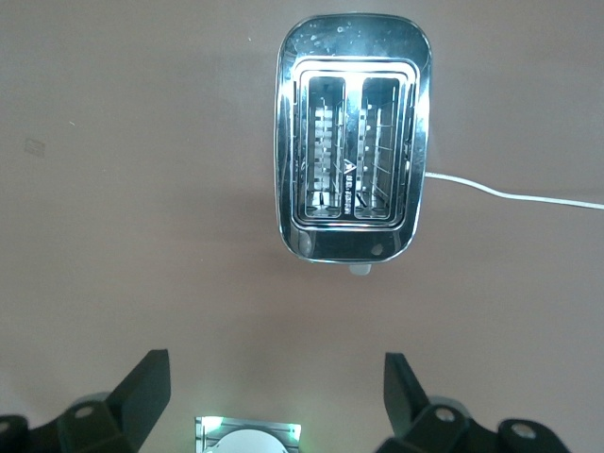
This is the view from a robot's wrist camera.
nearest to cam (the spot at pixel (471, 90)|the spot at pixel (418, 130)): the spot at pixel (418, 130)
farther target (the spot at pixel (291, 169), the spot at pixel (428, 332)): the spot at pixel (428, 332)
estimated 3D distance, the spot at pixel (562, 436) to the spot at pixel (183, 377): 701 millimetres
